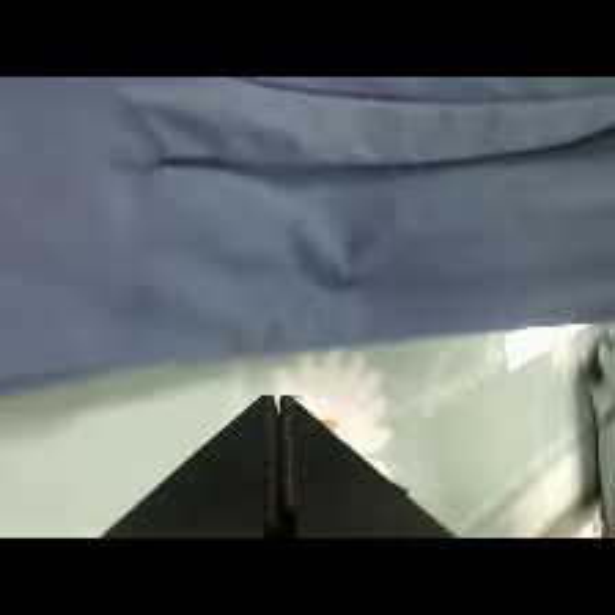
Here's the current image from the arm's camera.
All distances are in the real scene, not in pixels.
### Any idea how far the spot at pixel (39,218) is from the spot at pixel (50,446)? Use a full sentence.
The distance separating the spot at pixel (39,218) and the spot at pixel (50,446) is roughly 0.088 m.

### Ranking the spot at pixel (61,322) and the spot at pixel (484,503) by distance from the camera, which comes out farther? Use a full sentence.
Comparing the spot at pixel (484,503) and the spot at pixel (61,322), the more distant object is the spot at pixel (484,503).

### In three-dimensional space, how far apart are the spot at pixel (484,503) and the spot at pixel (86,314)? Use a full sentence.
The segment joining the spot at pixel (484,503) and the spot at pixel (86,314) has a length of 0.343 m.

### Tell me whether the spot at pixel (229,306) is closer to the camera than the spot at pixel (86,314). True or false?
False

